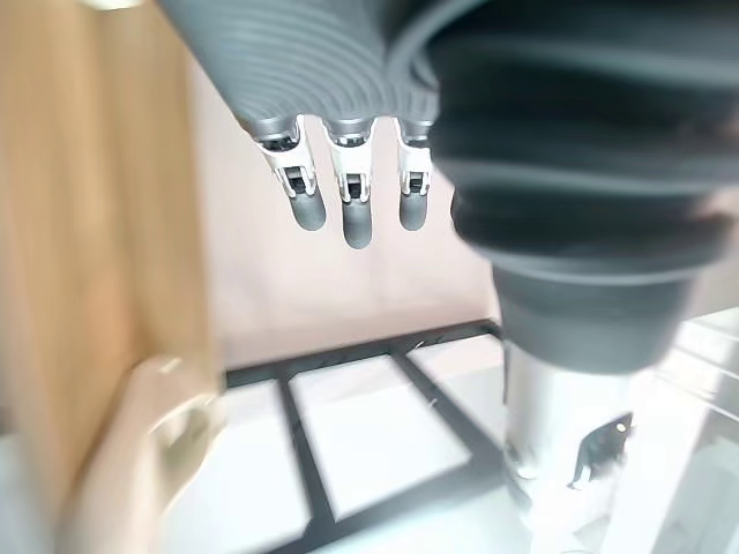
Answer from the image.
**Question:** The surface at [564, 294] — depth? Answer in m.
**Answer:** 0.056 m

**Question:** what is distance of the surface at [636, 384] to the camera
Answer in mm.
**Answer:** 61 mm

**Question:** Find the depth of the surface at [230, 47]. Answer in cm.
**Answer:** 6.2 cm

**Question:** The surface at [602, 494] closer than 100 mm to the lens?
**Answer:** Yes

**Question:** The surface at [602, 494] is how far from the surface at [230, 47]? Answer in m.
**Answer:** 0.115 m

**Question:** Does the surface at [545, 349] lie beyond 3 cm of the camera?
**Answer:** Yes

